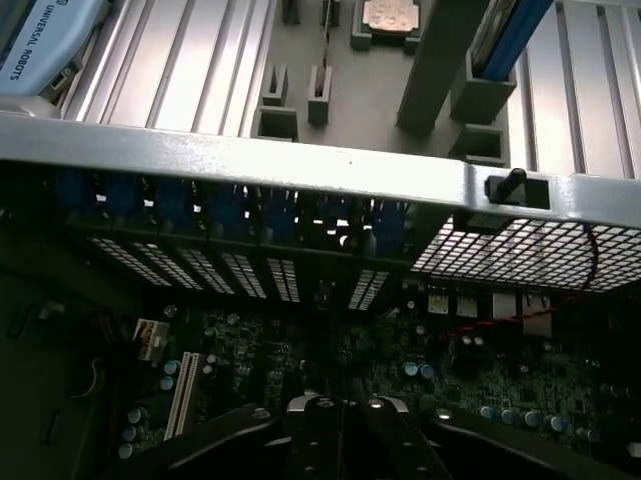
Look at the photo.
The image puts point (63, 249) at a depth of 7 inches.
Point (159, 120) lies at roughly 13 inches from the camera.
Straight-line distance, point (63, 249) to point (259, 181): 4 inches.
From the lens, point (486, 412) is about 9 inches away.
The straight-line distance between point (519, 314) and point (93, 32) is 17 inches.
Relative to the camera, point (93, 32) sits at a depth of 15 inches.
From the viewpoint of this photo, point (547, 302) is 9 inches away.
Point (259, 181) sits 5 inches from the camera.
